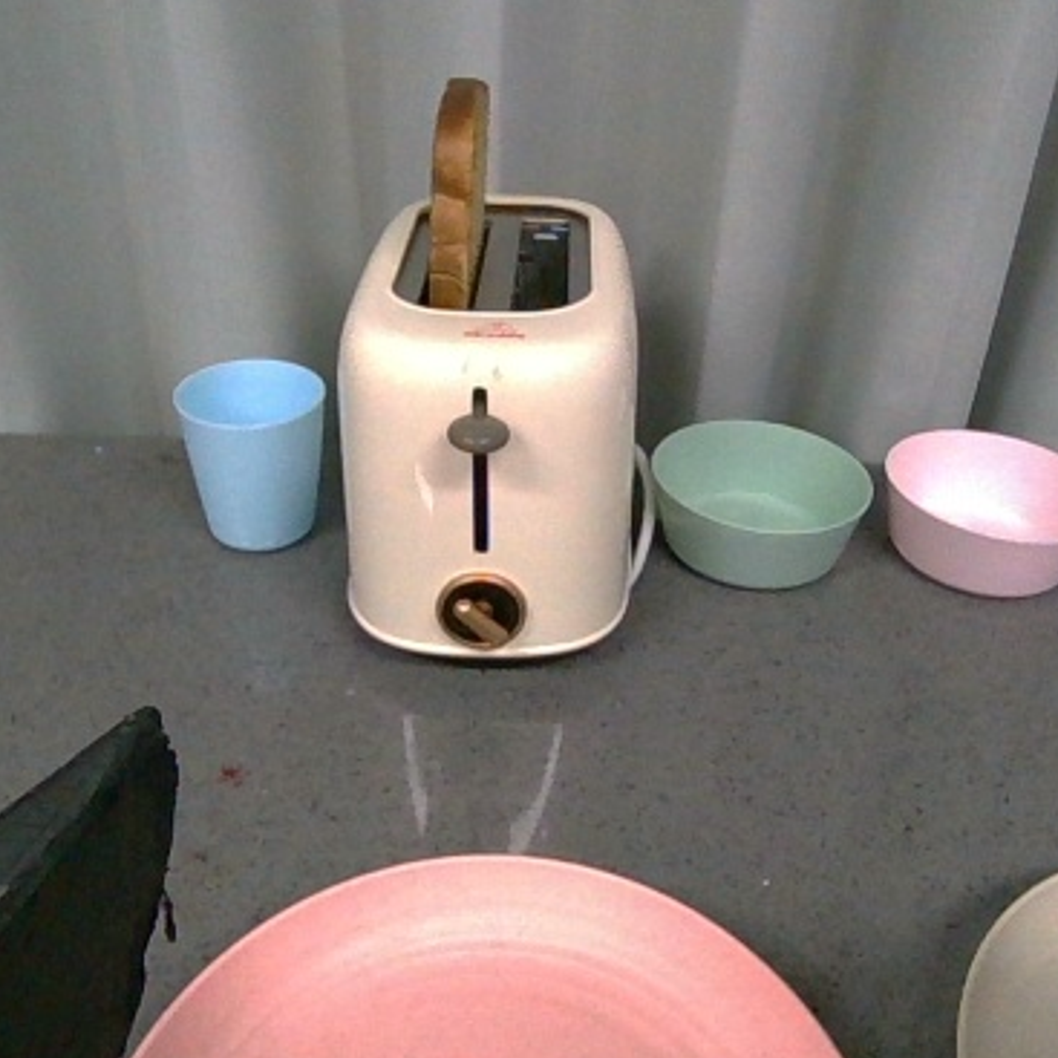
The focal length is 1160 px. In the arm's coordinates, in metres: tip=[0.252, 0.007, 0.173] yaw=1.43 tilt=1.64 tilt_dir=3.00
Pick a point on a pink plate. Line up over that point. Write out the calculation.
Pink plate: pixel (488, 1027)
Spot straight below the gripper: below the picture
Error right in the picture ≈ -0.019 m
Error up in the picture ≈ 0.189 m
Picture right, in the arm's axes = (cos(yaw), sin(yaw)) = (cos(1.43), sin(1.43)) = (0.140, 0.990)
Picture up, in the arm's axes = (-sin(yaw), cos(yaw)) = (-0.990, 0.140)
Move = error right × picture right + error up × picture up = -0.019 × (0.140, 0.990) + 0.189 × (-0.990, 0.140) = (-0.190, 0.008) m
Target = tip + move = (0.252, 0.007) + (-0.190, 0.008) = (0.062, 0.015) m
Length of the move = √((-0.190)² + 0.008²) = 0.190 m
Lined up before the move (within 0.02 m)? 0.190 ≥ 0.02, so no
